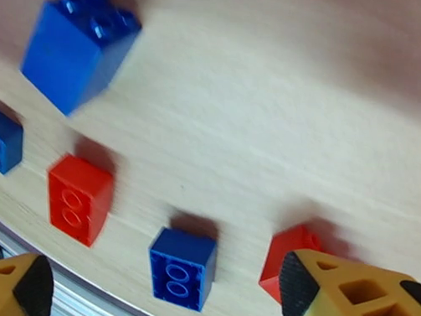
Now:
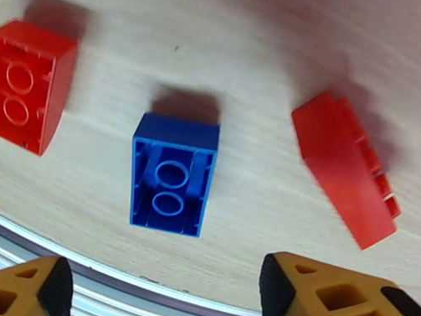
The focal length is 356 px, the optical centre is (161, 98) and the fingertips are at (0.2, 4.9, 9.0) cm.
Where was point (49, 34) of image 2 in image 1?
[91, 171]
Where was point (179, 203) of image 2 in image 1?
[184, 290]
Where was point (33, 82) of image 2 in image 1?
[81, 204]
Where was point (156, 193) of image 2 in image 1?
[168, 281]
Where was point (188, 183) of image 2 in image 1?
[189, 280]
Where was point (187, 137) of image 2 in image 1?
[187, 252]
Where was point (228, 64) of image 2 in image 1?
[222, 202]
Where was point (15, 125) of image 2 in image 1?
[72, 226]
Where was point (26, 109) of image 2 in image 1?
[78, 218]
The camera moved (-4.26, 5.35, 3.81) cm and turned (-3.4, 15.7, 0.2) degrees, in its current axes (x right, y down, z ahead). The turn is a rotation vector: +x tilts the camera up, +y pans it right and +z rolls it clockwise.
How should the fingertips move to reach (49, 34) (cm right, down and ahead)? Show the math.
Same point in image 1: (91, 171)
Lens distortion: small
Without the rotation = (91, 171) rotated by (3.4, -15.7, -0.2) degrees = (-17, 156)
Shift in y = 156 - 34 = 122 px
Pixels from centre = 156 - 98 = 58 px
Depth = (focal length * move down - pixels from centre * move ahead) / shift = (356 * 5.35 - 58 * 3.81) / 122 = (1904.6 - 220.98) / 122 = 1683.62 / 122 = 13.8 cm
Right of the camera ~ -4.6 cm
Down from the camera ~ -2.6 cm
From the fingertips = (right, down, depth) - fingertips = (-4.6, -2.6, 13.8) - (0.2, 4.9, 9.0) = (-4.8, -7.5, 4.8) cm
Between the fingers? no
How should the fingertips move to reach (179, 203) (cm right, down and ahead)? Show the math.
Same point in image 1: (184, 290)
Lens distortion: small
Without the rotation = (184, 290) rotated by (3.4, -15.7, -0.2) degrees = (87, 267)
Shift in x = 87 - 179 = -92 px
Pixels from centre = 87 - 161 = -74 px
Depth = (focal length * move right - pixels from centre * move ahead) / shift = (356 * (-4.26) - (-74) * 3.81) / (-92) = (-1516.56 - (-281.94)) / (-92) = -1234.62 / (-92) = 13.4 cm
Right of the camera = (x - centre x) * depth / focal length = (179 - 161) * 13.4 / 356 = 0.7 cm
Down from the camera = (y - centre y) * depth / focal length = (203 - 98) * 13.4 / 356 = 4.0 cm
From the fingertips = (right, down, depth) - fingertips = (0.7, 4.0, 13.4) - (0.2, 4.9, 9.0) = (0.5, -0.9, 4.4) cm
Between the fingers? no
